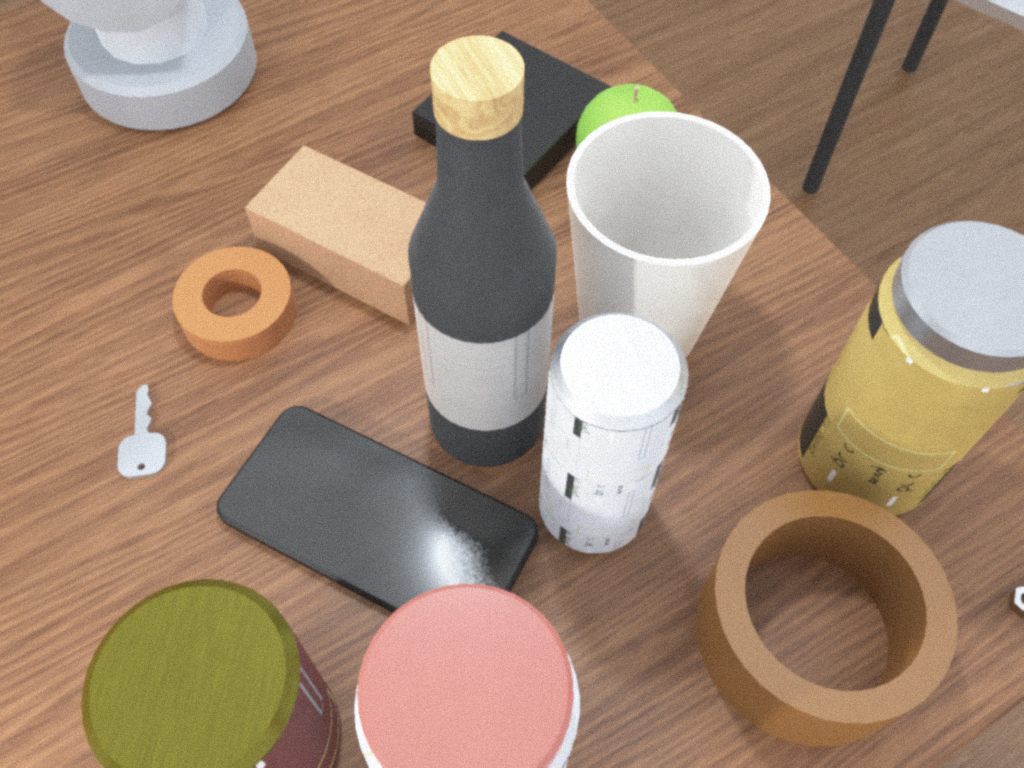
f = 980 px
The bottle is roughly 5.8 centimeters across.
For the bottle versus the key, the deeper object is the key.
